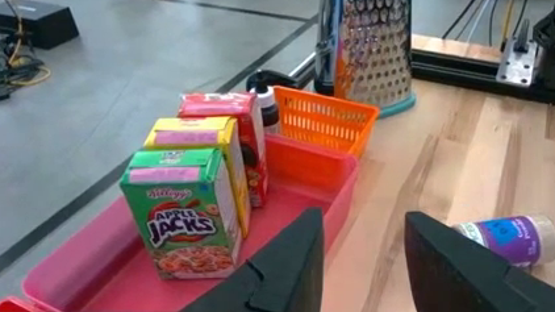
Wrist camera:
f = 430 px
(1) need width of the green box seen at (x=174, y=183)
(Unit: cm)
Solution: about 8.3 cm
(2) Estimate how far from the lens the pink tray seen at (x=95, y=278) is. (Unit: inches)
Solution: about 15.1 in
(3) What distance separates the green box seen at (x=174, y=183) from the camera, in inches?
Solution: about 12.8 in
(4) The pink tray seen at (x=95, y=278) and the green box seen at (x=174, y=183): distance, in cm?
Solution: about 14.2 cm
